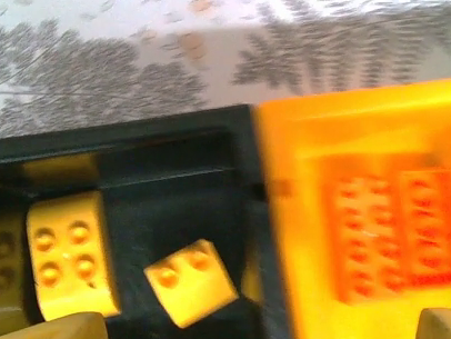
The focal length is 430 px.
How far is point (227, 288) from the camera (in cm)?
20.7
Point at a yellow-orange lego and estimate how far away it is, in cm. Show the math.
Pixel: (73, 271)
Edge pixels: (34, 264), (108, 252)
Apparent span = sqrt((108 - 34)^2 + (264 - 252)^2) = 75 px
Actual span ≈ 3.3 cm
Depth = focal length * actual span / apparent span = 430 * 3.3 / 75 = 18.9 cm
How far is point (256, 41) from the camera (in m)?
0.26
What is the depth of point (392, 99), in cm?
17.3
